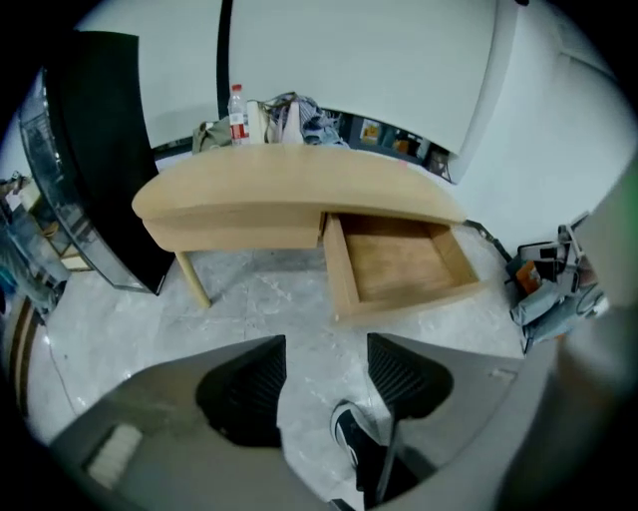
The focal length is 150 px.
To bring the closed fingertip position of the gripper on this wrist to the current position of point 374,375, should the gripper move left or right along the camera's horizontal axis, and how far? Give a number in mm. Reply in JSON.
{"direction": "right", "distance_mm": 26}

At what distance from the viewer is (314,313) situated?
0.558 m

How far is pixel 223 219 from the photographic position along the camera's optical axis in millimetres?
246

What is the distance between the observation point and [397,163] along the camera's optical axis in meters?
0.575

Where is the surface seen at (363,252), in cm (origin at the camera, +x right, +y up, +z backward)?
(9.4, 1.1, -32.4)

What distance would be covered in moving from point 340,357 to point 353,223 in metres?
0.445

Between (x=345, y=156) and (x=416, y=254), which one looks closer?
(x=416, y=254)

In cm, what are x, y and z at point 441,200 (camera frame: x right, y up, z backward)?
(35.9, 17.0, -36.3)

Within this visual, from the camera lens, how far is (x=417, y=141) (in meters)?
1.116

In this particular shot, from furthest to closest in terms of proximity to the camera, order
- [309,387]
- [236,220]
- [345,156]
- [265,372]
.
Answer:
[345,156] > [309,387] > [236,220] > [265,372]

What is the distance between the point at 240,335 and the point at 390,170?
2.593ft

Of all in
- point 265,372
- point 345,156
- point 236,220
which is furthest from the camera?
point 345,156

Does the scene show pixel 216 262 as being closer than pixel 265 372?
No

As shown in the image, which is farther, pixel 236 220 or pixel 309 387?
pixel 309 387

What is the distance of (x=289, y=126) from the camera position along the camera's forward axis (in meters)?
0.536

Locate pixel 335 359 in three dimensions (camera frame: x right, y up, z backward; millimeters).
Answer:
(49, -354, -454)

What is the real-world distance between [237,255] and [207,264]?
15.9 cm

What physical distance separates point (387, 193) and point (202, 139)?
88.5 cm

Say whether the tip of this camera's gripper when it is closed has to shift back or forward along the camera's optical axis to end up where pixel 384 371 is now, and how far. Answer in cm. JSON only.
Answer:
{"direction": "back", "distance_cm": 4.2}

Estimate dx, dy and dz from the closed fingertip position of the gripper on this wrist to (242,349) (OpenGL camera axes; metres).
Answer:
(-0.048, 0.006, 0.046)

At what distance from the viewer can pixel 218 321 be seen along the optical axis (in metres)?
0.478

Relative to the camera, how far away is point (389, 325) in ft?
1.822

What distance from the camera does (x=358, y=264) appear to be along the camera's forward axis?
30.3 centimetres

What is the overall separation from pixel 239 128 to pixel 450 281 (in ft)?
2.590

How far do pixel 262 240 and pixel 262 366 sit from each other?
27.1 cm

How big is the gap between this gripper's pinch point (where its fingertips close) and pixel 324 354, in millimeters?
453

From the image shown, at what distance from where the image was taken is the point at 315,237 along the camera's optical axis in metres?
0.326
